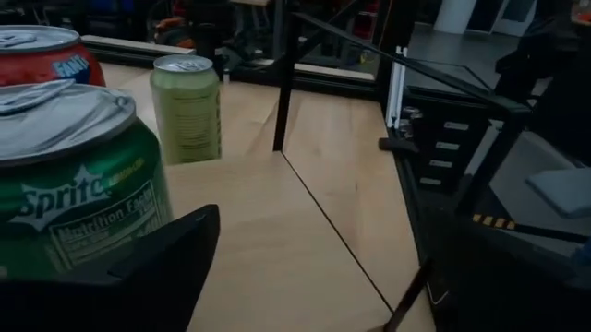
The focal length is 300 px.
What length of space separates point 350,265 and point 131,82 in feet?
1.779

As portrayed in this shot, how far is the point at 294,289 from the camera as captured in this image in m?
0.199

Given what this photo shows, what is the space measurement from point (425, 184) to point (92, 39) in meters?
0.876

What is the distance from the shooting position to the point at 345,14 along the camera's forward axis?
0.515 meters

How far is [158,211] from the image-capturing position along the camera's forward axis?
13.7 cm

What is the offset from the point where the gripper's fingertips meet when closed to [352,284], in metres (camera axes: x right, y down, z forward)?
(0.027, 0.061, 0.095)

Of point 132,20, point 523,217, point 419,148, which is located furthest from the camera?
point 132,20

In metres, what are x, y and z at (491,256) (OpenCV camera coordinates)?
(0.049, 0.022, 0.075)

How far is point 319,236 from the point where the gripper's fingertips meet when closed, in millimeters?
132

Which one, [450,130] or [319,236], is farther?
[450,130]

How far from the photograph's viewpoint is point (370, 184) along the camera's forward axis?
0.371m

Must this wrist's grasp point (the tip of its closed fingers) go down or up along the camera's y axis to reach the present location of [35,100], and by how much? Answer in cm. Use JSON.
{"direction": "up", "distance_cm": 4.4}

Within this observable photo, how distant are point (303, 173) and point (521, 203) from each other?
181.7 centimetres

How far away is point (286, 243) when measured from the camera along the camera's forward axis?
229mm

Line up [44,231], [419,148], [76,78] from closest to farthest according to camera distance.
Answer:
[44,231] → [76,78] → [419,148]

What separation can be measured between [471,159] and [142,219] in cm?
66.2

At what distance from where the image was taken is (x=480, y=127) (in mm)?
588

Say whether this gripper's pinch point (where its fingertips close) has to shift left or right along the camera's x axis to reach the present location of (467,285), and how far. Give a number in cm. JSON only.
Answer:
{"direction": "right", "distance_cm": 3.8}

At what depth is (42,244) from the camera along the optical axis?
0.104 m

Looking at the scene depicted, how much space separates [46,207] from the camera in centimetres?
10.1

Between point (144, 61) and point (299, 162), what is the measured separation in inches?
17.86

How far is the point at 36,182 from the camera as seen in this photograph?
9.9cm

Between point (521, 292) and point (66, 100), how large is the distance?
156mm

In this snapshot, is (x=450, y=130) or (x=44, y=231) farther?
(x=450, y=130)

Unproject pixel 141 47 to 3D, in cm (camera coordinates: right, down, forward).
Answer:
(-36.6, -28.5, 69.5)

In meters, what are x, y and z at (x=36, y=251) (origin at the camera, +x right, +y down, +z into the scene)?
(-0.092, 0.029, 0.104)

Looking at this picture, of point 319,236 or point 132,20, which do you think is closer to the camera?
point 319,236
